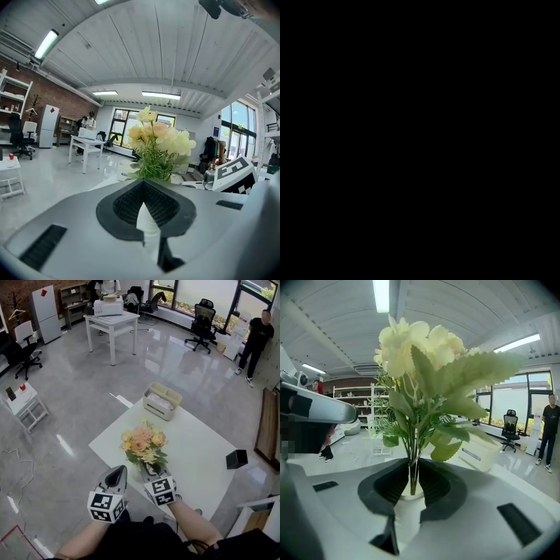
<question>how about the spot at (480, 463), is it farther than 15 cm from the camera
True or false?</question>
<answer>True</answer>
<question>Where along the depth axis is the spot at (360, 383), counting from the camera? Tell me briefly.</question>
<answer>329 cm or so.</answer>
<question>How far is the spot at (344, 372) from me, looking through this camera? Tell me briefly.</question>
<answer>The camera is 270 cm from the spot at (344, 372).</answer>
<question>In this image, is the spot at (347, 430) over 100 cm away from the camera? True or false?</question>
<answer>True</answer>
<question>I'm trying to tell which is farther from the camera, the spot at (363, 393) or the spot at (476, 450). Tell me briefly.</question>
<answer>The spot at (363, 393).</answer>
